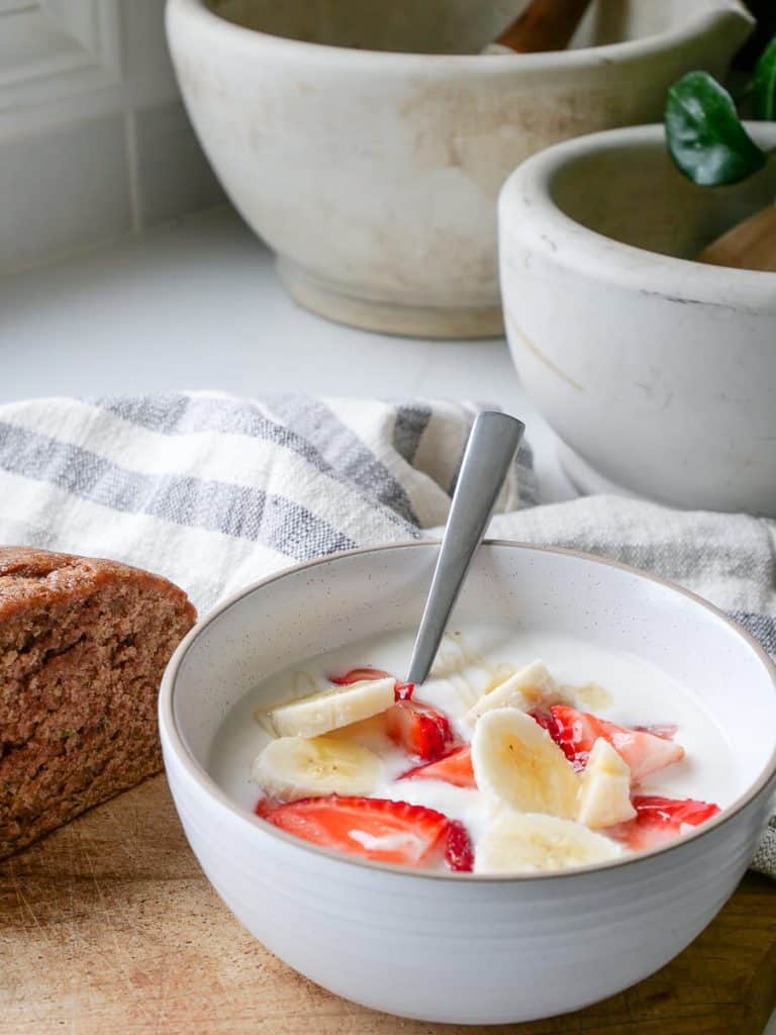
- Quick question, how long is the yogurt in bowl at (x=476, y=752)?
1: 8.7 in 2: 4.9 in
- 2
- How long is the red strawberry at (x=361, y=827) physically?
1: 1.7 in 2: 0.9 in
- 1
